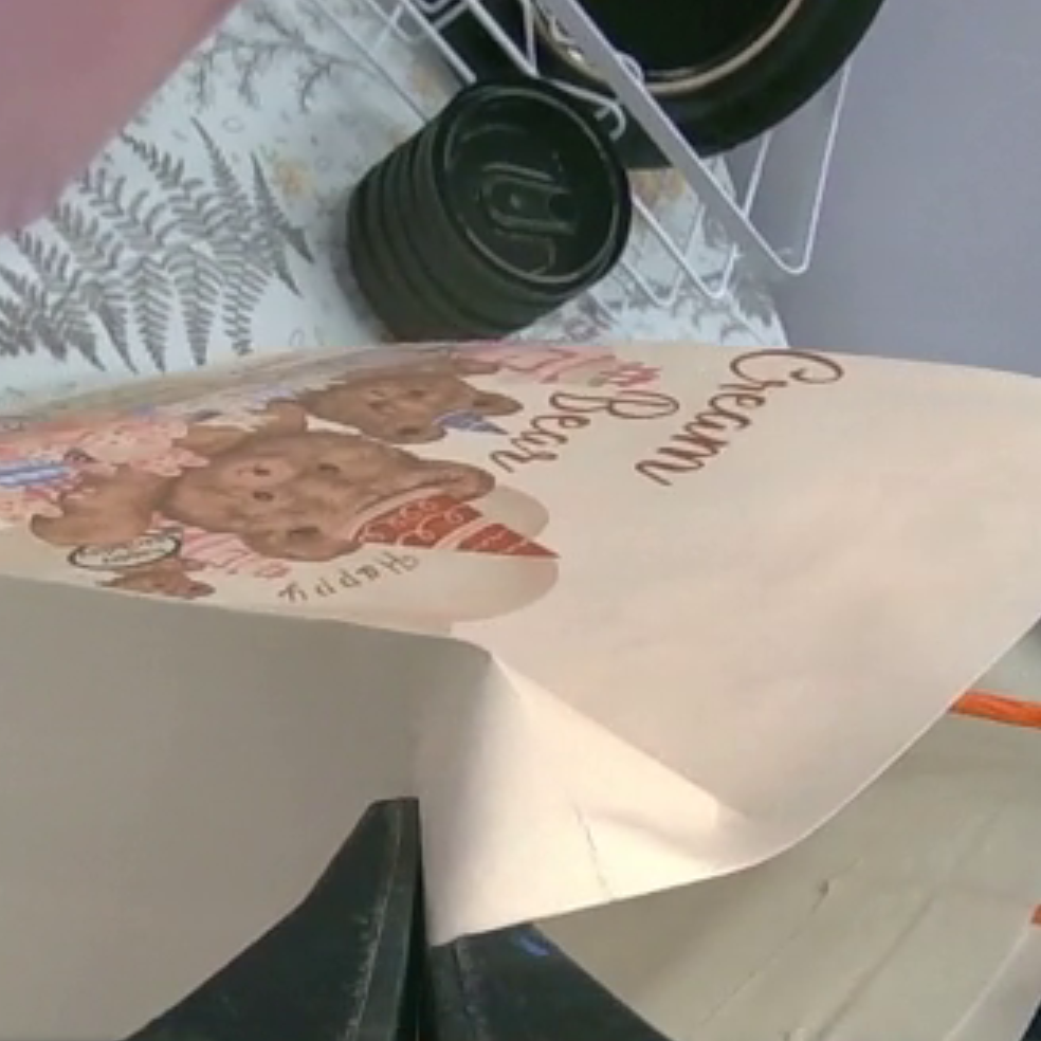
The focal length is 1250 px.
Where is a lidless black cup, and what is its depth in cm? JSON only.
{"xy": [496, 214], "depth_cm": 49.1}
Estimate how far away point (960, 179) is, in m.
0.72
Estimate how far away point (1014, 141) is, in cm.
69.4
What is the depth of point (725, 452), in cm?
21.9
